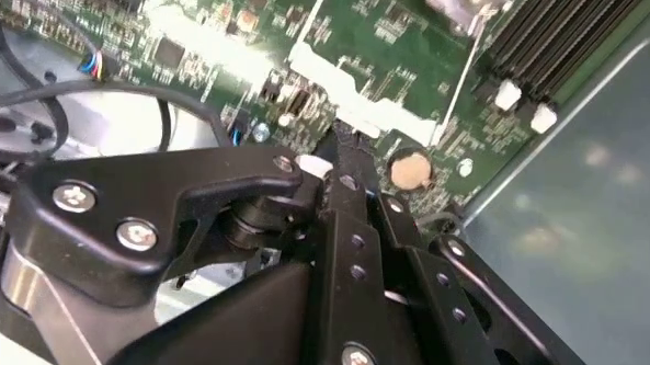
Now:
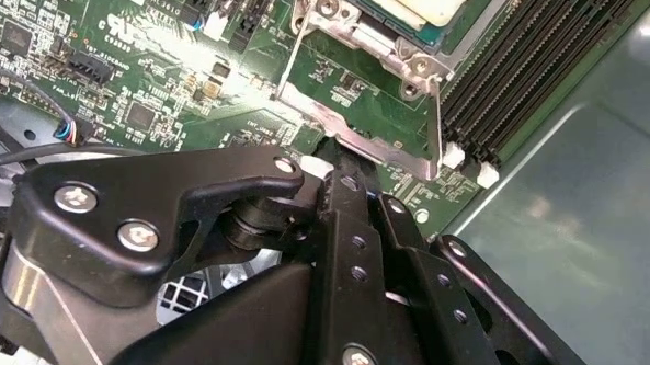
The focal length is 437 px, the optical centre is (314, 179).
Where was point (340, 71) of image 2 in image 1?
[386, 2]
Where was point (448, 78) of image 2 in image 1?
[505, 9]
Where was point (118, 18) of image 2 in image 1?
out of view
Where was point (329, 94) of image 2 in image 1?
[373, 29]
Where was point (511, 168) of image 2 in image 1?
[566, 113]
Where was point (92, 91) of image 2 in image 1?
[118, 24]
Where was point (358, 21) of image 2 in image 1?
out of view
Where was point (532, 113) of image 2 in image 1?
[592, 51]
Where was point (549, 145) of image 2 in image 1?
[611, 86]
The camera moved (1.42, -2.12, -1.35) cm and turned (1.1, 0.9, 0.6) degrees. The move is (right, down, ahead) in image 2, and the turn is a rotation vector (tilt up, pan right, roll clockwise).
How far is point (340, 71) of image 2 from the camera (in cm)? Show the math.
In image 1: (386, 2)
Lens distortion: small
Corrected for the turn = (386, 2) rotated by (-1.1, -0.9, -0.6) degrees = (377, 11)
Shift in y = 11 − 71 = -60 px
Pixels from centre = 11 − 179 = -168 px
Depth = (focal length × move down − pixels from centre × move ahead) / shift = (437 × (-2.12) − (-168) × (-1.35)) / (-60) = (-926.44 − 226.8) / (-60) = -1153.24 / (-60) = 19.2 cm
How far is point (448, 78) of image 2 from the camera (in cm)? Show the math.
In image 1: (505, 9)
Lens distortion: small
Corrected for the turn = (505, 9) rotated by (-1.1, -0.9, -0.6) degrees = (494, 18)
Shift in y = 18 − 78 = -60 px
Pixels from centre = 18 − 179 = -161 px
Depth = (focal length × move down − pixels from centre × move ahead) / shift = (437 × (-2.12) − (-161) × (-1.35)) / (-60) = (-926.44 − 217.35) / (-60) = -1143.79 / (-60) = 19.1 cm
